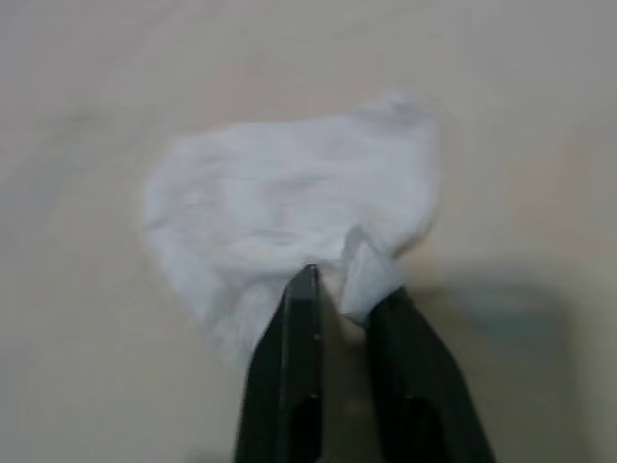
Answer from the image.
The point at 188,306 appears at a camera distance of 111 mm.
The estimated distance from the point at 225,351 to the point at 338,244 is 41 mm.
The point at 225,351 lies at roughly 102 mm from the camera.
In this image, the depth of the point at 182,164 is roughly 135 mm.
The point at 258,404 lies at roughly 64 mm from the camera.
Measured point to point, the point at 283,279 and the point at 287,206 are 23 mm apart.
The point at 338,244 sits 106 mm from the camera.
